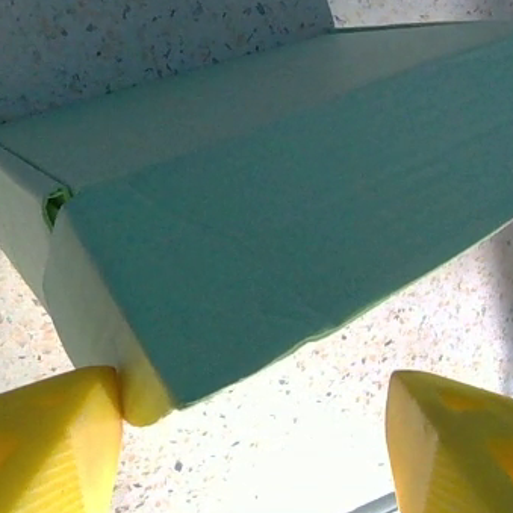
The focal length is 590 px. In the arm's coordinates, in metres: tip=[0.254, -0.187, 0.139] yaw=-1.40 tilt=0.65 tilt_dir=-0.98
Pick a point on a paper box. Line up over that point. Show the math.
Paper box: at (200, 221)
Going straight down, the gripper lands at: (37, 216)
Gap right in the picture: about -0.002 m
Gap up in the picture: about 0.027 m
Picture right, in the arm's axes = (cos(yaw), sin(yaw)) = (cos(-1.40), sin(-1.40)) = (0.170, -0.985)
Picture up, in the arm's axes = (-sin(yaw), cos(yaw)) = (0.985, 0.170)
Move = gap right * picture right + gap up * picture up = -0.002 * (0.170, -0.985) + 0.027 * (0.985, 0.170) = (0.026, 0.007) m
New position = tip + move = (0.254, -0.187) + (0.026, 0.007) = (0.280, -0.180) m
Distance to move = sqrt(0.026^2 + 0.007^2) = 0.027 m
Already lined up (within 0.02 m)? 0.027 >= 0.02, so no
